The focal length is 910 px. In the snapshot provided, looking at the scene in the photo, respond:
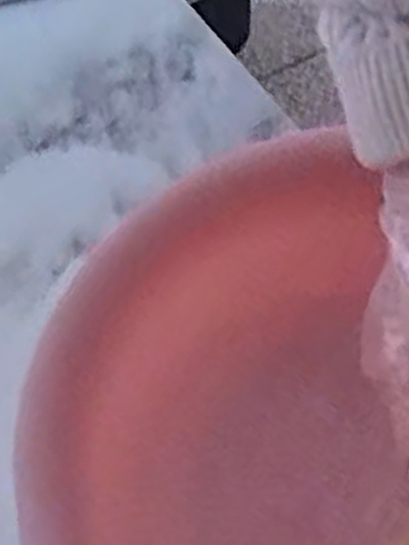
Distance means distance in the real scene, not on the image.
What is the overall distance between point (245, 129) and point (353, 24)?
338mm

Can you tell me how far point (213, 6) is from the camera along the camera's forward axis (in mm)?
1321

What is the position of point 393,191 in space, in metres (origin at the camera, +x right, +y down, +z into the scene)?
(0.086, -0.037, 0.416)

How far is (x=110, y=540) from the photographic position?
462 millimetres

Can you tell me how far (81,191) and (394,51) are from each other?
36.6 cm

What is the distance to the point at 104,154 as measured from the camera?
734 mm

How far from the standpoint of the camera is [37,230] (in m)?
0.692

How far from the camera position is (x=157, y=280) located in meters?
0.541

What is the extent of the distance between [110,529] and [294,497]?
0.120m

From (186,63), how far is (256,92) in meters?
0.069

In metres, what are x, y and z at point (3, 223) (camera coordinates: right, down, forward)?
(-0.156, -0.038, 0.700)

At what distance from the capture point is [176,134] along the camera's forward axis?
74.2 cm

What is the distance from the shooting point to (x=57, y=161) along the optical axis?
0.738 meters

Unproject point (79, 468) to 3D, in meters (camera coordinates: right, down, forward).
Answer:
(-0.065, 0.101, 0.475)

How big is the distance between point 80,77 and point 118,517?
1.397 feet

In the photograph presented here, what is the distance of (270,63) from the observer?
1.543m

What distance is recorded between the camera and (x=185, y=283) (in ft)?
1.804
